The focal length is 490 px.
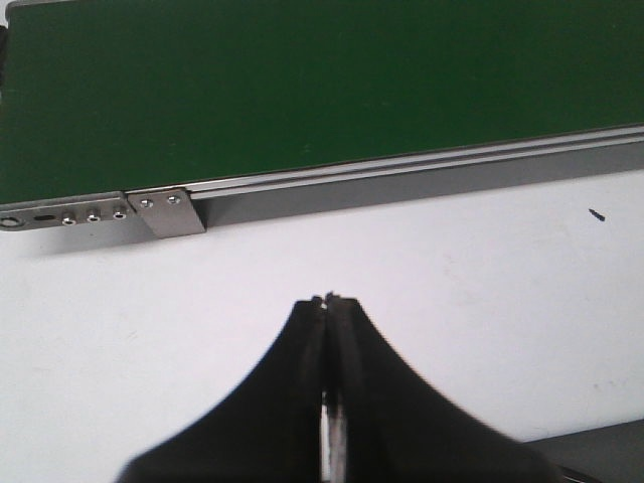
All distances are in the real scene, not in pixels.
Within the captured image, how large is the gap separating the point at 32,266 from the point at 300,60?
0.230 m

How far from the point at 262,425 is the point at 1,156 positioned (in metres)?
0.300

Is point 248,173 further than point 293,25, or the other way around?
point 293,25

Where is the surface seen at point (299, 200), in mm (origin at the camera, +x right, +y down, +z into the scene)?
(-18, -14, 367)

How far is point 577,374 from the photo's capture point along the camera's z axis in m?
0.322

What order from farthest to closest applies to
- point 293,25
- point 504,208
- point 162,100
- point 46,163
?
point 504,208 → point 293,25 → point 162,100 → point 46,163

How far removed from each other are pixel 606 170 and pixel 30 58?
1.374 ft

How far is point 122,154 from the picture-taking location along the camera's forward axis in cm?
29.8

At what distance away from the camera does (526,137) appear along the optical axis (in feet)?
1.017

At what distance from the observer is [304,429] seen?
0.072m

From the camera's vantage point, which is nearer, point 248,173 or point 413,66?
point 248,173

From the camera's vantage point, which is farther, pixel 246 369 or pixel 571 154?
pixel 571 154

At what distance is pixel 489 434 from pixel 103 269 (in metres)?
0.328

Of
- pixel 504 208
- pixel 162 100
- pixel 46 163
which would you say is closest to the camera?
pixel 46 163

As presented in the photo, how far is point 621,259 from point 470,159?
0.140 metres

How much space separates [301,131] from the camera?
1.011ft

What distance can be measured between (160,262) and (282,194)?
0.099 metres

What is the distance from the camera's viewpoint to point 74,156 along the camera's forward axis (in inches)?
11.67

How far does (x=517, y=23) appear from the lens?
13.58 inches

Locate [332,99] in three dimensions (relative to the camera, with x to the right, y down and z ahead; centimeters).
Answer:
(0.6, -7.7, 31.8)

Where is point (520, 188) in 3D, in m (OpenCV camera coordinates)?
(0.150, -0.023, 0.376)

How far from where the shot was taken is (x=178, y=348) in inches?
12.70

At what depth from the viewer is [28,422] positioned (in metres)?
0.303
